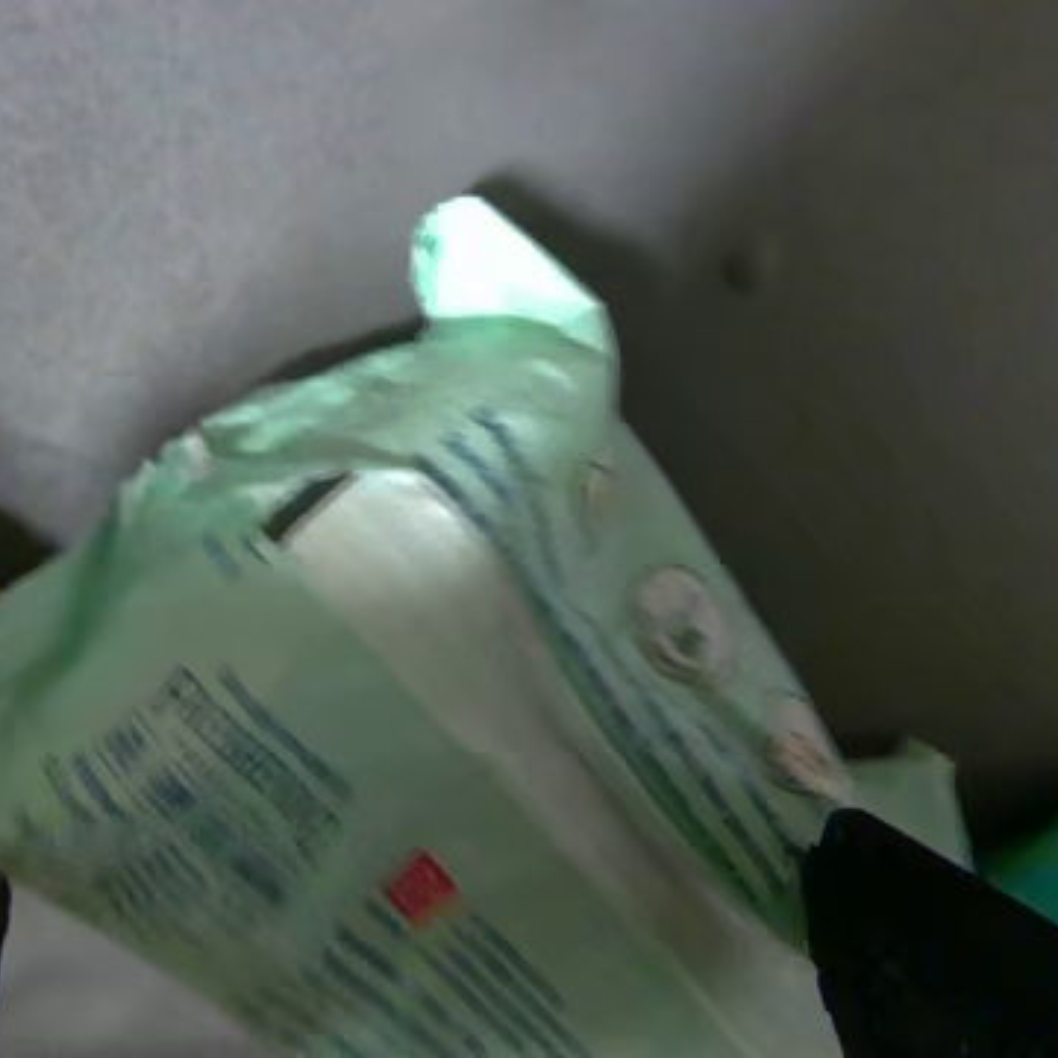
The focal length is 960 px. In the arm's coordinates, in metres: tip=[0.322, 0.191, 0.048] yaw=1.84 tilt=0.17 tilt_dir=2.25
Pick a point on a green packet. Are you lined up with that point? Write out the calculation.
Green packet: at (380, 733)
Going straight down, the gripper lands at: (389, 868)
Gap right in the picture: about -0.003 m
Gap up in the picture: about 0.024 m
Picture right, in the arm's axes = (cos(yaw), sin(yaw)) = (cos(1.84), sin(1.84)) = (-0.266, 0.964)
Picture up, in the arm's axes = (-sin(yaw), cos(yaw)) = (-0.964, -0.266)
Move = gap right * picture right + gap up * picture up = -0.003 * (-0.266, 0.964) + 0.024 * (-0.964, -0.266) = (-0.022, -0.009) m
New position = tip + move = (0.322, 0.191) + (-0.022, -0.009) = (0.300, 0.182) m
Length of the move = sqrt((-0.022)^2 + (-0.009)^2) = 0.024 m
Lined up (within 0.02 m)? 0.024 >= 0.02, so no
